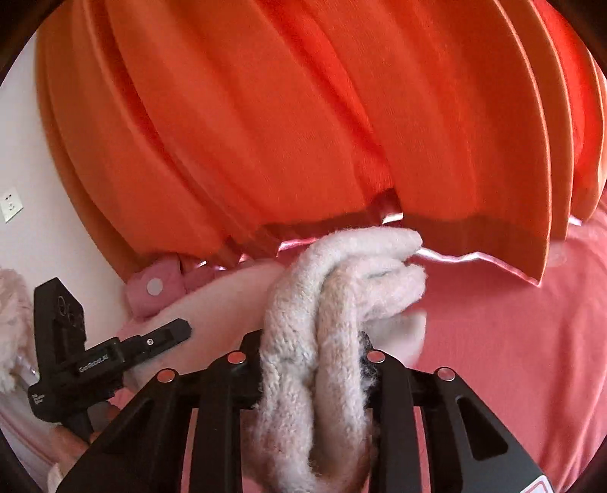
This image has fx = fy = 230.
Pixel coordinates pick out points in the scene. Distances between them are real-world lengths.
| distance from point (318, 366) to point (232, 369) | 31mm. |
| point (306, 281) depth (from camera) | 96mm. |
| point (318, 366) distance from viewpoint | 78mm. |
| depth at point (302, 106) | 272mm. |
